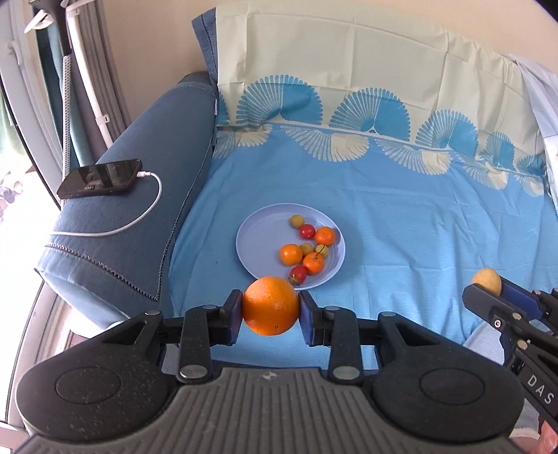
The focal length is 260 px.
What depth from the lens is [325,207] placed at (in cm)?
55.9

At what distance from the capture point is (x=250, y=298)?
0.426 ft

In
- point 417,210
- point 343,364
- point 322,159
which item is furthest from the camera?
point 322,159

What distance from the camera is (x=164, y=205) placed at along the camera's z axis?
1.401ft

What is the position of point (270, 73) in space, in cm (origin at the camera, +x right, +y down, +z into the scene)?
(-0.5, -46.0, 64.8)

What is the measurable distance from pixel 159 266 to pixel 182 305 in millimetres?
75

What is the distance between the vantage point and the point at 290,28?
559mm

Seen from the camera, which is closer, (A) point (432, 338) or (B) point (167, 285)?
(A) point (432, 338)

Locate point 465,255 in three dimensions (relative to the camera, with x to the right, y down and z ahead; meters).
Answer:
(0.436, 0.050, 0.465)

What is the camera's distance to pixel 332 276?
419mm

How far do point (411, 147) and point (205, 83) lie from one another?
687 mm

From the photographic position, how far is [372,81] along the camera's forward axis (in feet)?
2.105

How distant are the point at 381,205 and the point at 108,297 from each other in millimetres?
568

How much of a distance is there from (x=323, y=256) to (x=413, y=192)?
341mm

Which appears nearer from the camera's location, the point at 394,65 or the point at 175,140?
the point at 175,140

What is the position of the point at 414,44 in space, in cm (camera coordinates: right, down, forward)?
(43.4, -57.5, 54.1)

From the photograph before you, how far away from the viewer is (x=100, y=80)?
0.687 m

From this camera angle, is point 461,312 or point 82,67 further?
point 82,67

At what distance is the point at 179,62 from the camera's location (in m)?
0.785

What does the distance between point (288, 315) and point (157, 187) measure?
1.137 feet

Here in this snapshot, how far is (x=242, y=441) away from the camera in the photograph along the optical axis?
0.038 m

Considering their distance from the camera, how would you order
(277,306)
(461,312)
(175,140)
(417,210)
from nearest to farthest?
(277,306) < (461,312) < (175,140) < (417,210)

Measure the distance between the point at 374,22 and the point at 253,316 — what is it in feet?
2.697
